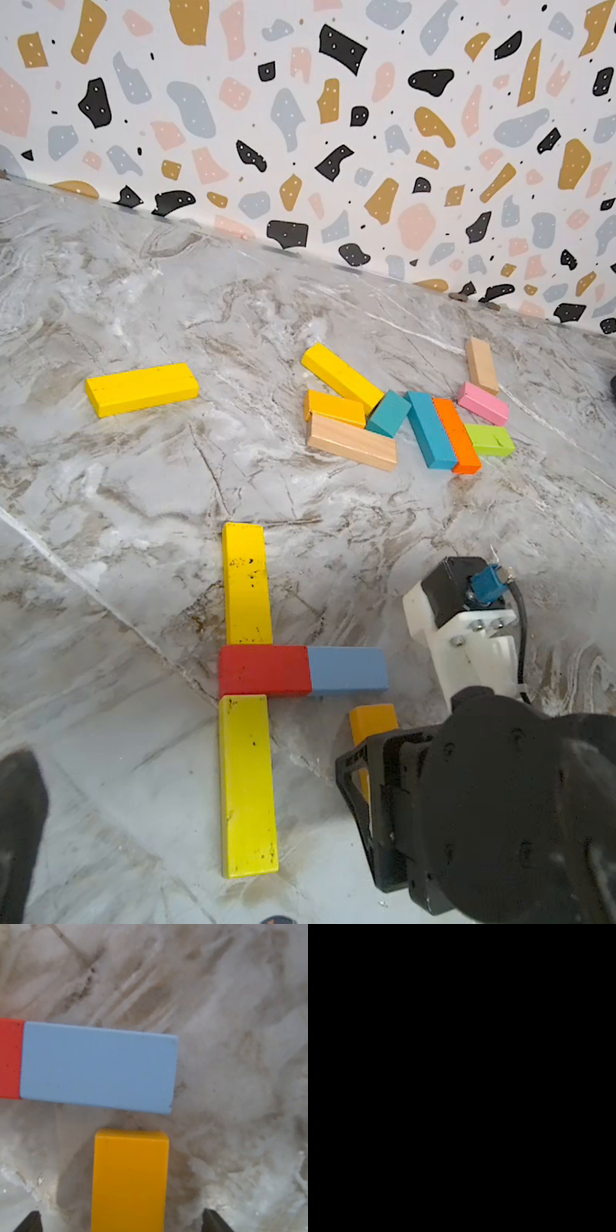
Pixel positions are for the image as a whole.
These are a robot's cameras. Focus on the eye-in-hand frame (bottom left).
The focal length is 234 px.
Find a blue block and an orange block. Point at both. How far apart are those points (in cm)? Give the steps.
Blue block: at (98, 1067), depth ≈ 8.9 cm
Orange block: at (129, 1164), depth ≈ 9.1 cm
Gap across the image ≈ 3.7 cm
Depth gap = 9.1 - 8.9 = 0.2 cm
Total distance = sqrt(gap across the image^2 + depth gap^2) = sqrt(3.7^2 + 0.2^2) = 3.7 cm
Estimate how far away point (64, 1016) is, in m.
0.104
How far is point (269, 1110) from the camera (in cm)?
10.1
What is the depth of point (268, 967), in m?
0.098
